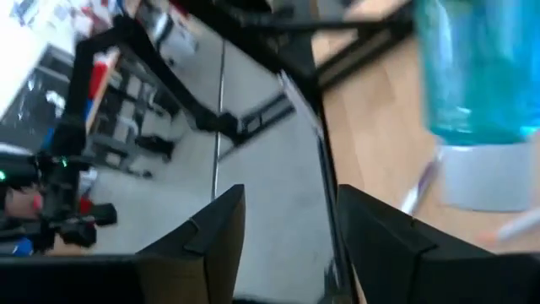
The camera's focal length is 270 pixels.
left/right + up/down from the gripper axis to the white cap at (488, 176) Move 26 cm to the right and 9 cm down.
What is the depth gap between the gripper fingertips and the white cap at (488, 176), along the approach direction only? Around 20 cm forward.
